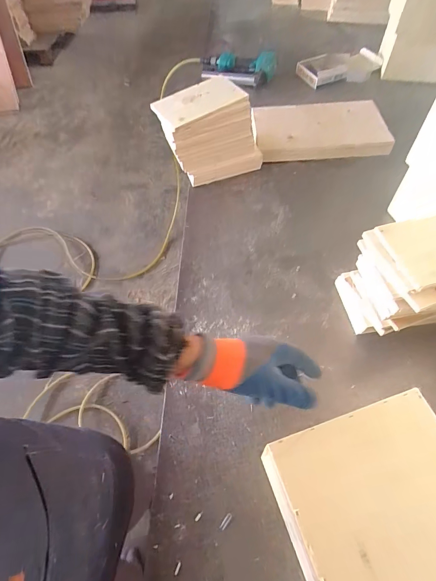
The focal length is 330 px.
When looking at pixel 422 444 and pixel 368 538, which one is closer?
pixel 368 538

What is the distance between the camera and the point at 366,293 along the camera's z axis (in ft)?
1.81

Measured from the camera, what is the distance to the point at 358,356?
583mm

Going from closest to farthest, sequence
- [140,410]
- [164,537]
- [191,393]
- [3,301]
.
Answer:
[3,301]
[164,537]
[191,393]
[140,410]

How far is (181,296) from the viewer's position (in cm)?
66.1

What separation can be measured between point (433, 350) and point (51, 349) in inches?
23.15

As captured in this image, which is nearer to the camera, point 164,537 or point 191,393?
point 164,537

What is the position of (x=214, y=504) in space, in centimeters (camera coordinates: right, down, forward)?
(-0.5, 30.3, 47.0)

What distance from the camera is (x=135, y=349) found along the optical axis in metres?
0.34

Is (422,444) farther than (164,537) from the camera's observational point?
No

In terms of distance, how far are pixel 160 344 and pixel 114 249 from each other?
1.45m

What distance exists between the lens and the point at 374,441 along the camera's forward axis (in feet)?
1.29

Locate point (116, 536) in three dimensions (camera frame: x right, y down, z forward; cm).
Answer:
(-16.5, 40.1, 54.0)

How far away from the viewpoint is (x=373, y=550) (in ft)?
1.11

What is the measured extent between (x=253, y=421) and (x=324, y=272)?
0.34 metres

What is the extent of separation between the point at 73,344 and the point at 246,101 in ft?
2.08

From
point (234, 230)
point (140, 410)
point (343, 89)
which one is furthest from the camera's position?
point (140, 410)

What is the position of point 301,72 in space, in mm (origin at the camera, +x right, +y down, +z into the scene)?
(282, -739, 1126)

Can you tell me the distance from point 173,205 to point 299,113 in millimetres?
1068

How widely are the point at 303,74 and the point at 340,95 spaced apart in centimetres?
14.9

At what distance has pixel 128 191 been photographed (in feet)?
6.74

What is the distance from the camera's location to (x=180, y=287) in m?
0.66

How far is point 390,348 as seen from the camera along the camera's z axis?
58.4 centimetres
